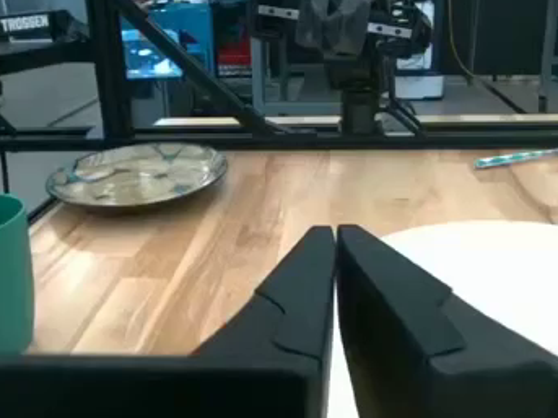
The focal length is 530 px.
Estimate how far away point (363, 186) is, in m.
0.637
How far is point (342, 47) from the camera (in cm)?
55.3
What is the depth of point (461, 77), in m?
4.791
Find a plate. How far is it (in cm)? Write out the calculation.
Position in the image: (135, 176)
Edges: (48, 188), (226, 163)
Span in pixels = sqrt((226 - 48)**2 + (188 - 163)**2) = 180 px
Physical span ~ 21.6 cm
Depth = focal length * physical span / span in pixels = 530 * 21.6 / 180 = 63.6 cm
